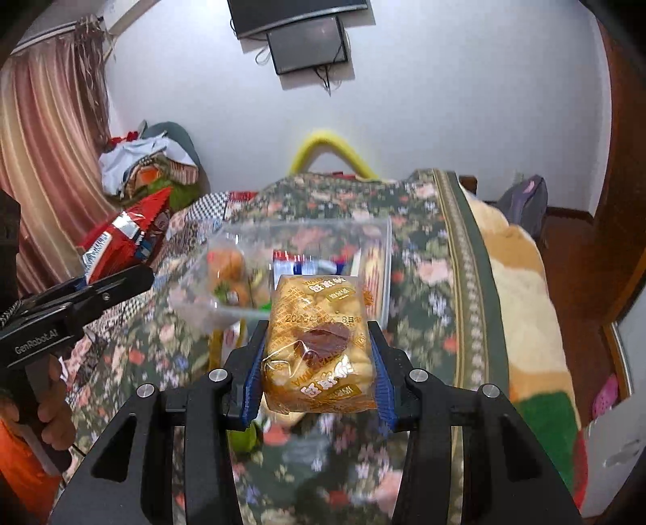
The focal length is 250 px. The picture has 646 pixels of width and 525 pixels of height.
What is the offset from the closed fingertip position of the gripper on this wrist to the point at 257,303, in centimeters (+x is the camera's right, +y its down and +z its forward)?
(-6.9, 0.5, 15.7)

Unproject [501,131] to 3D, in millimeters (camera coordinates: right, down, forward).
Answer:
(1086, -795, 989)

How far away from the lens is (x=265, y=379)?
0.09m

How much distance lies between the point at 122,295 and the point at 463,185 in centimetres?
91.2

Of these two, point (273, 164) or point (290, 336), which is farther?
point (273, 164)

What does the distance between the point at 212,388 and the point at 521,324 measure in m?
0.32

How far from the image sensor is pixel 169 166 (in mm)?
1317

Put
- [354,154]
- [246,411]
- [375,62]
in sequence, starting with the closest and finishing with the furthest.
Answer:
[246,411], [375,62], [354,154]

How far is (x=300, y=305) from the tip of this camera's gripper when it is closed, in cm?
2.6

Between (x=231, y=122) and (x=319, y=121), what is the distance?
0.57 m

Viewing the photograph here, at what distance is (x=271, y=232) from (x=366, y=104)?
1.19 m

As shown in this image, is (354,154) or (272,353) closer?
(272,353)

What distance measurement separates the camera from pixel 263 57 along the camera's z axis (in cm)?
101.9

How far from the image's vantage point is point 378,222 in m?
0.30

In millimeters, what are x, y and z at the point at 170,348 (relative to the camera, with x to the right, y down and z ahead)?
(-212, 118, 309)

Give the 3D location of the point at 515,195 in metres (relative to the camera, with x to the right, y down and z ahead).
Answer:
(1.104, -0.402, 1.006)

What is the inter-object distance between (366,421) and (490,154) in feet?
5.20

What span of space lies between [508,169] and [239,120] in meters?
1.73

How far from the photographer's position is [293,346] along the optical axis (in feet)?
0.32

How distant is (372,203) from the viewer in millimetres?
530

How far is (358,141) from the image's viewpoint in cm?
129.8

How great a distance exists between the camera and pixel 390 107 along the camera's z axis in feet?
3.65

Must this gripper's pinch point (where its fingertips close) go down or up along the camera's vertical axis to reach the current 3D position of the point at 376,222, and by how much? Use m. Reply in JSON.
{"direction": "up", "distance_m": 0.094}

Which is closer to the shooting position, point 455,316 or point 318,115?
point 455,316

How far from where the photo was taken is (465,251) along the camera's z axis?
0.33 m

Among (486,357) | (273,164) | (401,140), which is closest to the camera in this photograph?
(486,357)

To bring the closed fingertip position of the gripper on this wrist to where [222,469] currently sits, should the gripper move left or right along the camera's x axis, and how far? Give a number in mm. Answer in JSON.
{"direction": "left", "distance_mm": 22}
